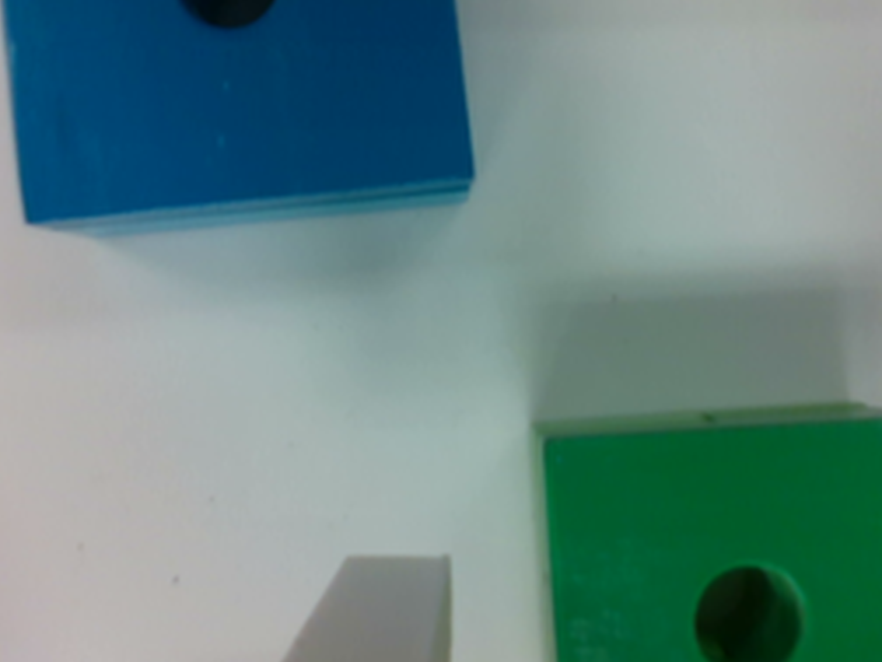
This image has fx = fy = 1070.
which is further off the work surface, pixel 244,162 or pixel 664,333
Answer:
pixel 244,162
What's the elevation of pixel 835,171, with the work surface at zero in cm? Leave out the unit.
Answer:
0
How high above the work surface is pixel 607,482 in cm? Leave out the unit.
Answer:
3
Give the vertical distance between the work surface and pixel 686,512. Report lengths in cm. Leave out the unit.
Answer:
3
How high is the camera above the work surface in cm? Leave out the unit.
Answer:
20
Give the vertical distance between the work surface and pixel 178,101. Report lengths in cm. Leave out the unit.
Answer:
3
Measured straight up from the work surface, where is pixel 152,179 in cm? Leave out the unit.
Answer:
3
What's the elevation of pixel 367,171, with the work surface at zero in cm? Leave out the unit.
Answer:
3
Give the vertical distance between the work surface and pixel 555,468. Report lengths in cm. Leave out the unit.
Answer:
3
